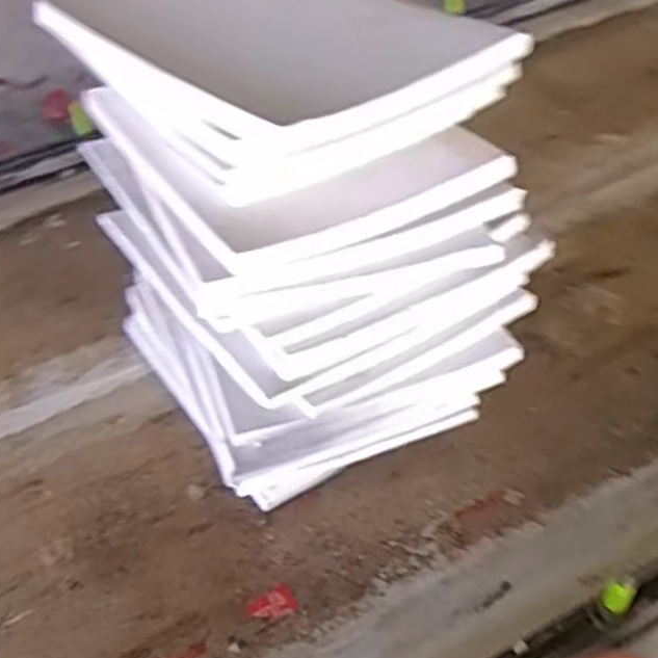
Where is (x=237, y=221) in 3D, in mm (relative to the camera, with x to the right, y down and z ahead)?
(-58, -68, 527)

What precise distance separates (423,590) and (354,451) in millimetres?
117

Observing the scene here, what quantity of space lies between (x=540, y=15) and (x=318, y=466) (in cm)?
91.2

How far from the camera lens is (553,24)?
1243mm

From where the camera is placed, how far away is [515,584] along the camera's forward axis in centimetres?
58.7

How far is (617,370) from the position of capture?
72.8cm

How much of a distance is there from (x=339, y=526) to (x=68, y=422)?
283 mm

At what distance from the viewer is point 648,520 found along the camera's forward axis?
0.61 metres

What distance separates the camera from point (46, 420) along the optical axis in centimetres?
75.0

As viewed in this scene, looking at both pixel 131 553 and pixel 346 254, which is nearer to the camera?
pixel 346 254

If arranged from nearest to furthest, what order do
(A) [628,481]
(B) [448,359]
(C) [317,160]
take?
(C) [317,160], (B) [448,359], (A) [628,481]

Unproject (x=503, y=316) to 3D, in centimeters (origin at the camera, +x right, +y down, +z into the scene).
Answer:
(13.0, -0.9, 60.2)

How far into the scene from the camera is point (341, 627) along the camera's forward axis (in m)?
0.57

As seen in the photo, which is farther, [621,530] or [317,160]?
[621,530]

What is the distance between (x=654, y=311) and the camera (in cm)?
78.5

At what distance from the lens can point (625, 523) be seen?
0.61 m

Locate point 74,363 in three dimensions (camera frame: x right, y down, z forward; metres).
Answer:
(-0.250, 0.035, 0.801)

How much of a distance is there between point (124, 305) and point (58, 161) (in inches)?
13.68

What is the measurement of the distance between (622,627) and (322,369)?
0.868 ft

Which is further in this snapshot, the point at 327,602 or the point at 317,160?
the point at 327,602

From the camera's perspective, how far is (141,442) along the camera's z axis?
2.349 ft

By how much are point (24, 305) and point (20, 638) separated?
39.2cm

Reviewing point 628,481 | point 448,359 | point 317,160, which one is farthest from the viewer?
point 628,481
